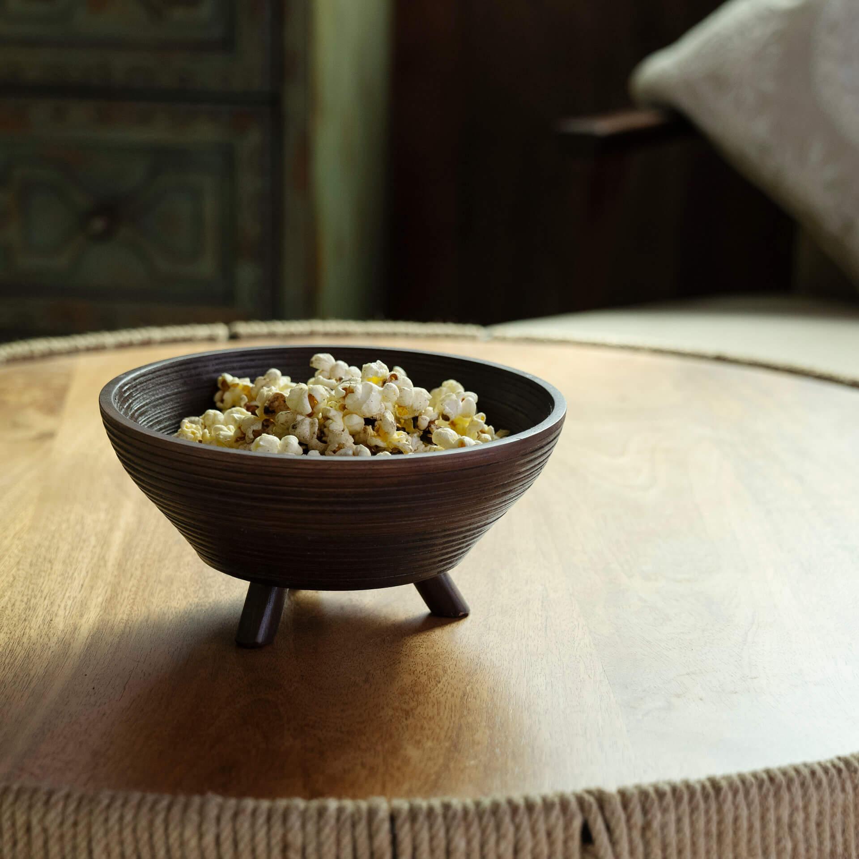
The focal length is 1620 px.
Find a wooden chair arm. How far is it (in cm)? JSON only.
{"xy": [621, 129], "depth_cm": 220.1}
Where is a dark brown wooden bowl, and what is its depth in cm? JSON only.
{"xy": [329, 493], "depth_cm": 79.1}
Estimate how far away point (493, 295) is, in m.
3.16
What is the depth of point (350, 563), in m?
0.83
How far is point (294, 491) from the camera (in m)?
0.79
